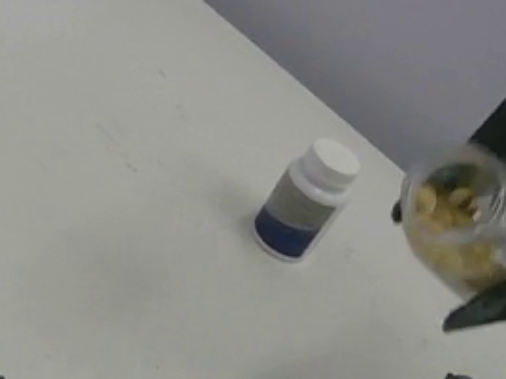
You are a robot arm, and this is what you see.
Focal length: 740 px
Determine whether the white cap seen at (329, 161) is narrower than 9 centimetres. Yes.
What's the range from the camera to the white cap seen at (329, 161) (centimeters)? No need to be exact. The white cap seen at (329, 161) sits about 51 centimetres away.
